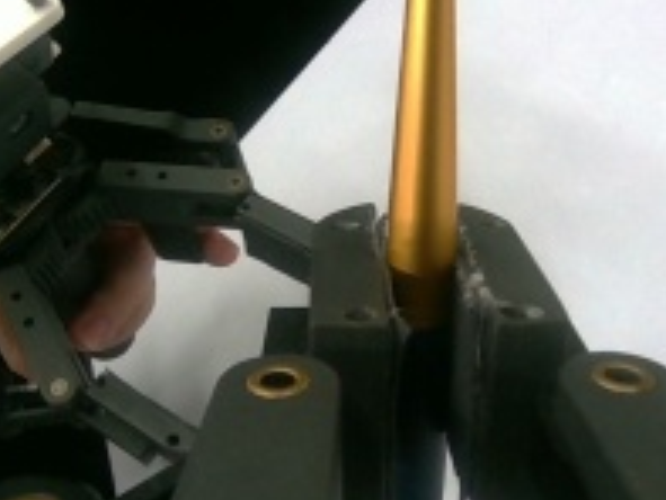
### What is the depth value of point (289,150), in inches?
I'd estimate 17.1in.

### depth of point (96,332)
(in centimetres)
It's roughly 26.8cm from the lens.

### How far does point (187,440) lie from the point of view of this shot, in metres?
The depth is 0.187m.

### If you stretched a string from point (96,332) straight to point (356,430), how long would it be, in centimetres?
Somewhere around 20.5cm.

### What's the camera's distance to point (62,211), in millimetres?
It's roughly 237mm from the lens.

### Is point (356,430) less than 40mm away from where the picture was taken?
no

